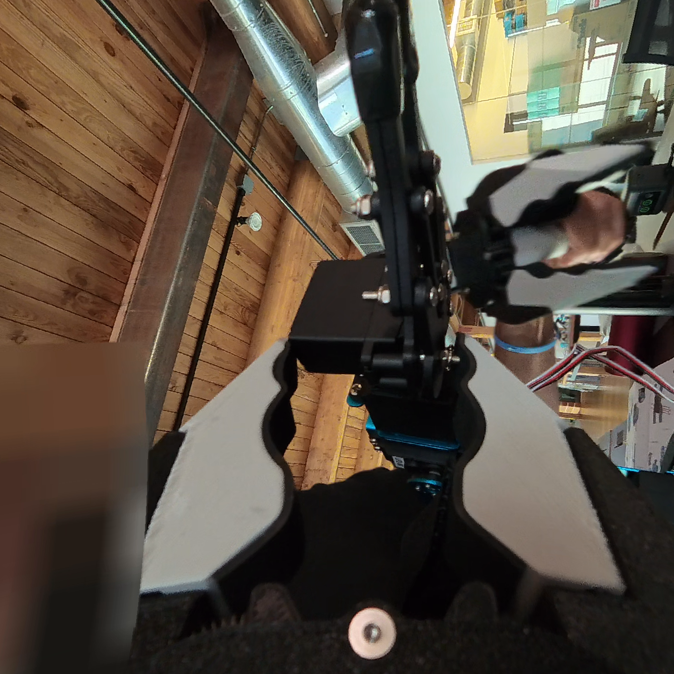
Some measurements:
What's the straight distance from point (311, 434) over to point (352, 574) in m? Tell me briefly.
approx 3.93 m
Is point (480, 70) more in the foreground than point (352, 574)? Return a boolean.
False
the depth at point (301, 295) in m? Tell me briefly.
3.36 m from the camera.
